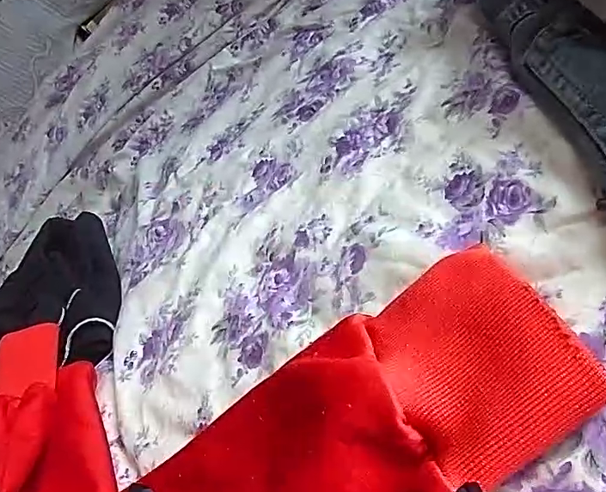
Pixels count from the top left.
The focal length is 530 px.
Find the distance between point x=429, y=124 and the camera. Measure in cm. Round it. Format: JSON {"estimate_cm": 24}
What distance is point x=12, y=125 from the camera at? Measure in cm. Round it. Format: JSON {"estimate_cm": 69}
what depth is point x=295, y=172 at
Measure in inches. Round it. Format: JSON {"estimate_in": 12}
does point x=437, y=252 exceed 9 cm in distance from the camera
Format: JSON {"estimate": true}
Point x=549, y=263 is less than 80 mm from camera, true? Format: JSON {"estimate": false}
